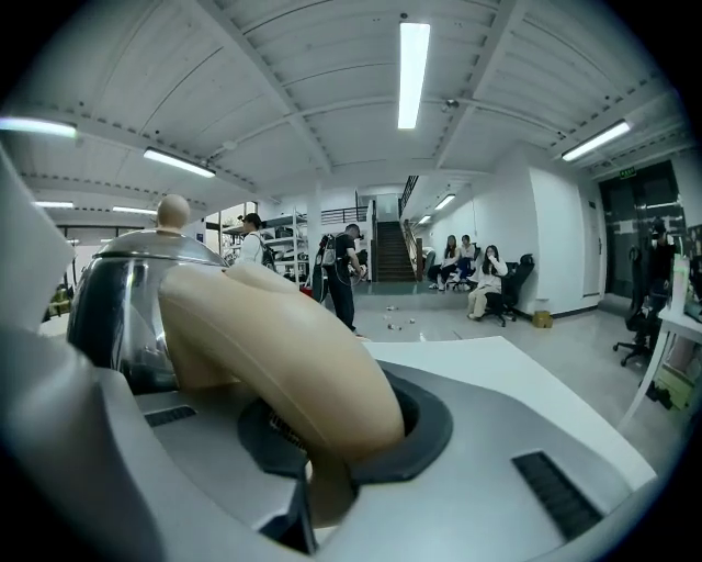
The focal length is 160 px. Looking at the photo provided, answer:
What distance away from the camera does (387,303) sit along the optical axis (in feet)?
10.581

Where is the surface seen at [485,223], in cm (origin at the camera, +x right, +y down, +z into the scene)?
(298.9, -120.5, 293.6)

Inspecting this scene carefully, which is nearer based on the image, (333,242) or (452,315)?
(333,242)

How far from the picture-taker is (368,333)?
219.8cm

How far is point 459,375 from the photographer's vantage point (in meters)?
0.254

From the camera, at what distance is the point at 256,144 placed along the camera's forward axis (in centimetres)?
203.1

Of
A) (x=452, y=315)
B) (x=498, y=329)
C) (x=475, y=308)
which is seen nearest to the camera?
(x=498, y=329)

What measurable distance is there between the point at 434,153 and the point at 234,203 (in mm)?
4805

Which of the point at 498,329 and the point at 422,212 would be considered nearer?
the point at 498,329

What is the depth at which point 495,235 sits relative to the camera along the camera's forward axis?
8.691ft

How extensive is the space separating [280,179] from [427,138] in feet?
10.057

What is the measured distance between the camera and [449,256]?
3.442 m

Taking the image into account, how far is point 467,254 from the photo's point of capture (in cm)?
315.2

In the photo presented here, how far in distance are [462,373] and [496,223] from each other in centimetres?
378.9

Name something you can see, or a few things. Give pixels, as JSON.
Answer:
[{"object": "beige handle", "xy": [279, 345]}]

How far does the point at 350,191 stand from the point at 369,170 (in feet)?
9.753

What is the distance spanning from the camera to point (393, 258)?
4874 millimetres

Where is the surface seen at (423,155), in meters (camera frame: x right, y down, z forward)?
(1.419, -2.320, 2.554)
